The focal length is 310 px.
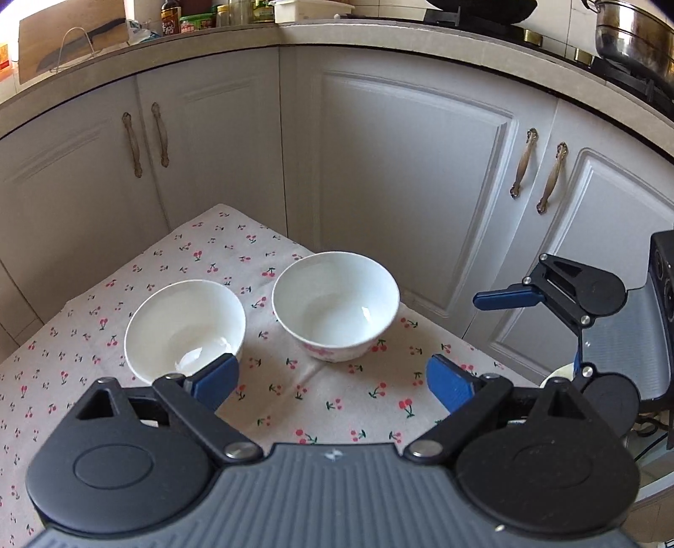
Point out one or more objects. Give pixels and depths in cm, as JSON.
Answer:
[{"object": "pink-flowered bowl", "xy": [335, 304], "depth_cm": 32.4}, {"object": "plain bowl", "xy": [185, 325], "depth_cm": 28.0}]

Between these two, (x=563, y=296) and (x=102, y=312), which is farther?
(x=102, y=312)

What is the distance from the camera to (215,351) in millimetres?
282

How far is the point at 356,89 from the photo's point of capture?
1.922ft

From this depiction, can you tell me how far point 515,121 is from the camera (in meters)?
0.426

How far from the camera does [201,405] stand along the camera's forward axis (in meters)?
0.083

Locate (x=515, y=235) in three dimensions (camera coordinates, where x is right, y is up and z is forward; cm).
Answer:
(36.1, 9.4, 54.4)

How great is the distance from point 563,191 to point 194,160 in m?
0.751

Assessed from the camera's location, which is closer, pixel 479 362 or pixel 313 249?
pixel 479 362

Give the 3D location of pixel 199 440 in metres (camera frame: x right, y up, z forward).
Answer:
(-0.033, -0.039, 0.066)

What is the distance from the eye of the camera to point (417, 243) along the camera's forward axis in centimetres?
73.6

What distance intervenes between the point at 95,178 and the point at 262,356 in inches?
19.66

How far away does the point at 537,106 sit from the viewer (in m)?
0.378

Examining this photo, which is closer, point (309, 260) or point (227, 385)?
point (227, 385)

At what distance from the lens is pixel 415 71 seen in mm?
480

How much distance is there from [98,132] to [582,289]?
70.8cm

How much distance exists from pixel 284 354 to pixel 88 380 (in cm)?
21.8

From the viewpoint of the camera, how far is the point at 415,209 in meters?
0.682
